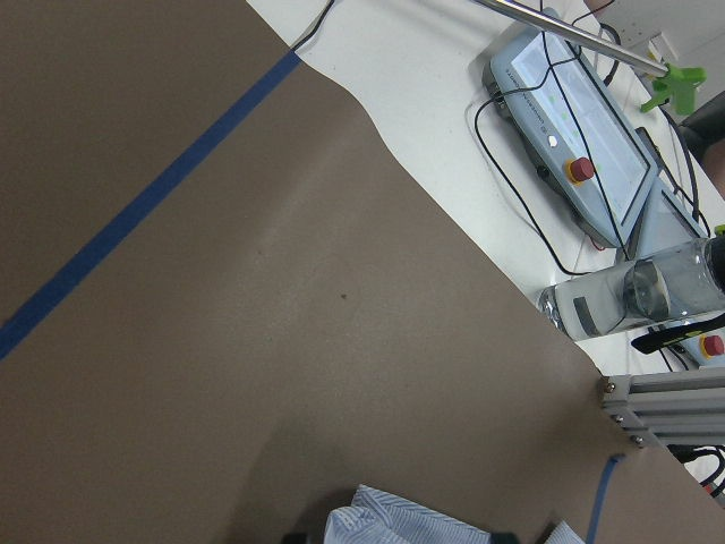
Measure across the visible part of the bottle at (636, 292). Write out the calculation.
Actual size ≈ 6.5 cm
Edges: (628, 260), (645, 324)
Size in the image = √((645 - 628)² + (324 - 260)²) = 66 px
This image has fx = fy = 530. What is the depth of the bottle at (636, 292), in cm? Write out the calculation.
Depth = focal length · actual size / size in the image = 530 · 6.5 / 66 = 52.2 cm
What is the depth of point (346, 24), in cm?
54.1
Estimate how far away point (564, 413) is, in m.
0.421
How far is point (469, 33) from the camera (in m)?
0.666
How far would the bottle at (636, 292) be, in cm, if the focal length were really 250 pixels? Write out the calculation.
Depth = focal length · actual size / size in the image = 250 · 6.5 / 66 = 24.6 cm
